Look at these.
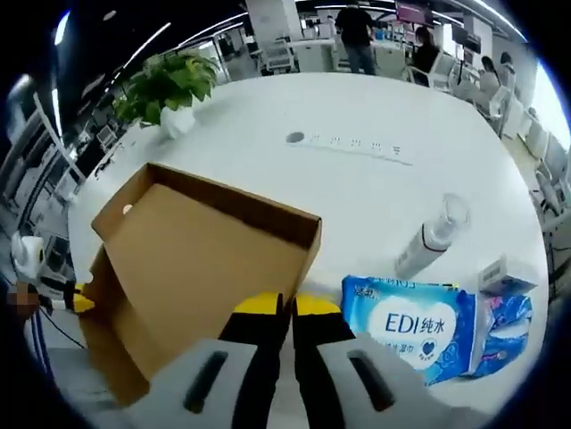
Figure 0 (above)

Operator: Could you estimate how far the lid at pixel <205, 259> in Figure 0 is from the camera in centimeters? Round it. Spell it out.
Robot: Sixteen centimetres.
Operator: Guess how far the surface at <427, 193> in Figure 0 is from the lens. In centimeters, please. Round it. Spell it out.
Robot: Twenty-four centimetres.
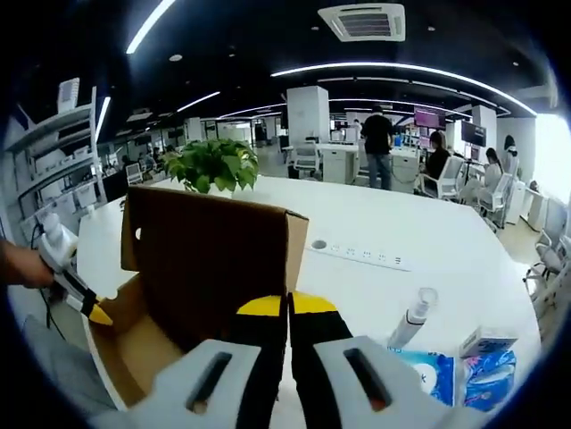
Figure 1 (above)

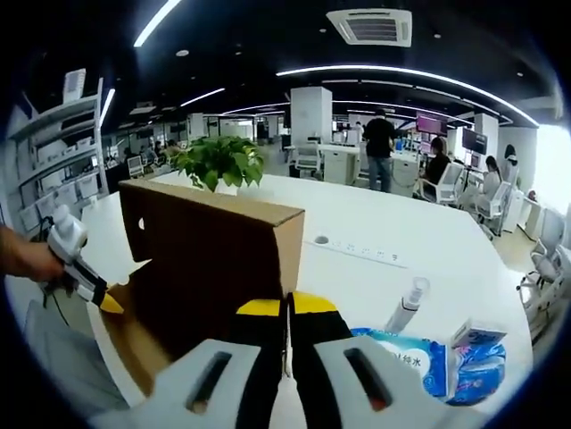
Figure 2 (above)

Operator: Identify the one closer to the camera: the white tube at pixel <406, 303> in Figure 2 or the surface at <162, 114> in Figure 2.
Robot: The white tube at pixel <406, 303> in Figure 2.
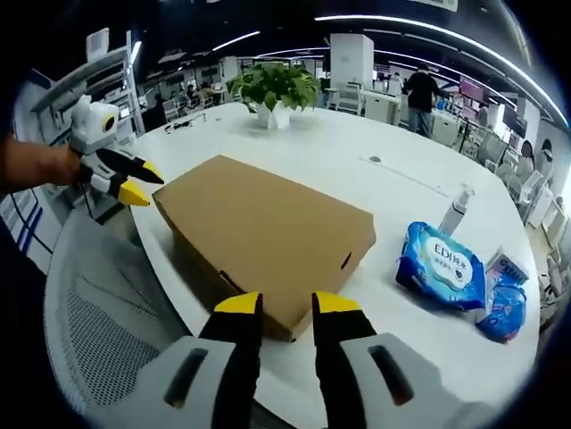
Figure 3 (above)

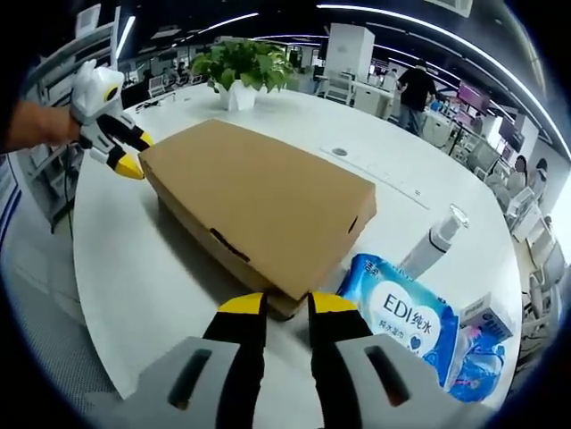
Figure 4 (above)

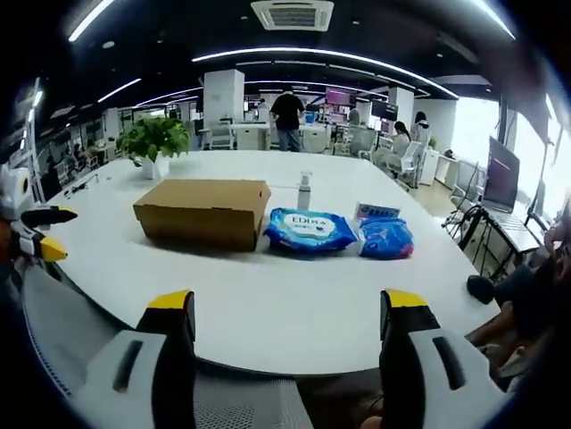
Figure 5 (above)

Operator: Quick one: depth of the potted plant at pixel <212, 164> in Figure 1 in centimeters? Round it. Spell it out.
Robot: Sixty-one centimetres.
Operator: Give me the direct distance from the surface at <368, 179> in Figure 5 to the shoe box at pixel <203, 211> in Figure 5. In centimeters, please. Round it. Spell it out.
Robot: Seventy-two centimetres.
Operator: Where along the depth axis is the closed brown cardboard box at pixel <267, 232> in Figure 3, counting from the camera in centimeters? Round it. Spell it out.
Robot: Nineteen centimetres.
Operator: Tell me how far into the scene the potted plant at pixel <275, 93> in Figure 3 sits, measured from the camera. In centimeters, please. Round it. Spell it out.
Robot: Fifty-nine centimetres.
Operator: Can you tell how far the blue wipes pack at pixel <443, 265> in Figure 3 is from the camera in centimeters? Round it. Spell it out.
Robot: Nineteen centimetres.
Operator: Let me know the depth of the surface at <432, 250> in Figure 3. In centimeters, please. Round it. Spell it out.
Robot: Twenty-one centimetres.
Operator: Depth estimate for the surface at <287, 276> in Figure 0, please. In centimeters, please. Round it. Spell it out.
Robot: Fourteen centimetres.
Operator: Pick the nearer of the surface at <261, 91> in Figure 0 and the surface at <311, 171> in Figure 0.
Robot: The surface at <311, 171> in Figure 0.
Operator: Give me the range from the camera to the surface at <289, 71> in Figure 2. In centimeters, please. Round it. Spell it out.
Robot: Three hundred fifty-four centimetres.
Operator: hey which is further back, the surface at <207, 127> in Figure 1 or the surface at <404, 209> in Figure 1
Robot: The surface at <207, 127> in Figure 1.
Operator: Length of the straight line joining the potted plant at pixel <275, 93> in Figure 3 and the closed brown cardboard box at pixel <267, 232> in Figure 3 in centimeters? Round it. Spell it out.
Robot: Sixty centimetres.
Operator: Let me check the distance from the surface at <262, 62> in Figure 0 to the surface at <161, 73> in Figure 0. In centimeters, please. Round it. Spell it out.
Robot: Three hundred one centimetres.
